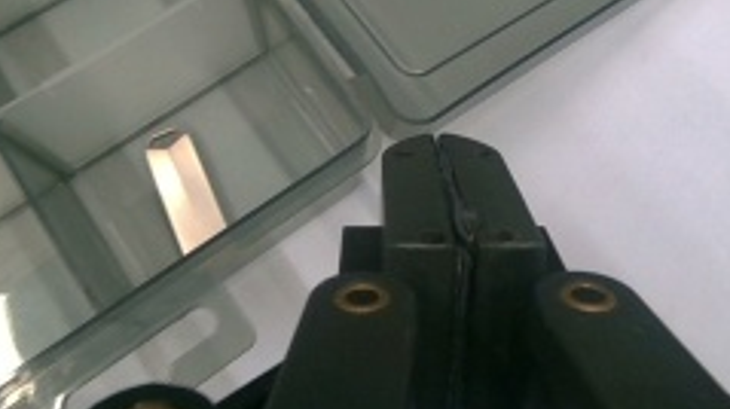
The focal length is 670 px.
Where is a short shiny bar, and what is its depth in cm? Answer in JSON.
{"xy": [181, 193], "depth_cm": 16.7}
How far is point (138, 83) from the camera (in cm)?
15.8
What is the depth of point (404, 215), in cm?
8.3
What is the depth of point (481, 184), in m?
0.091
